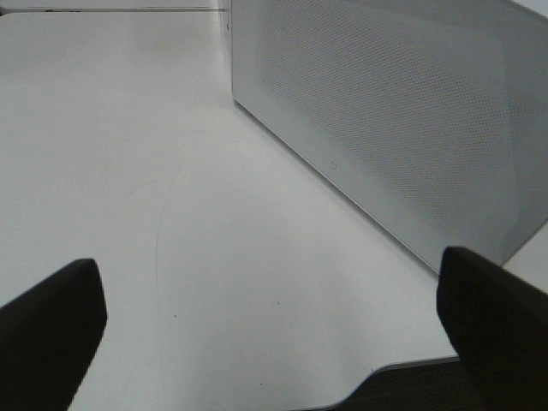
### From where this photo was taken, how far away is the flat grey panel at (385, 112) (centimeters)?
The flat grey panel at (385, 112) sits about 33.4 centimeters away.

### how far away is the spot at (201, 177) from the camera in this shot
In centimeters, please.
About 45.2 centimeters from the camera.

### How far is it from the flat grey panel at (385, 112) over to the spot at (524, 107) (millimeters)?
~105 millimeters

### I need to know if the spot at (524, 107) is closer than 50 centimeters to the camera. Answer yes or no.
yes

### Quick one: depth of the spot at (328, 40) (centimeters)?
It's 34.8 centimeters away.

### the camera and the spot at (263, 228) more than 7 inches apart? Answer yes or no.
yes

